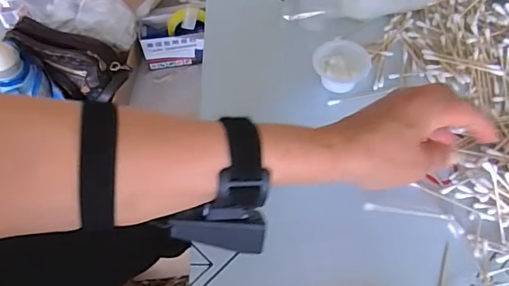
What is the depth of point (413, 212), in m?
0.385
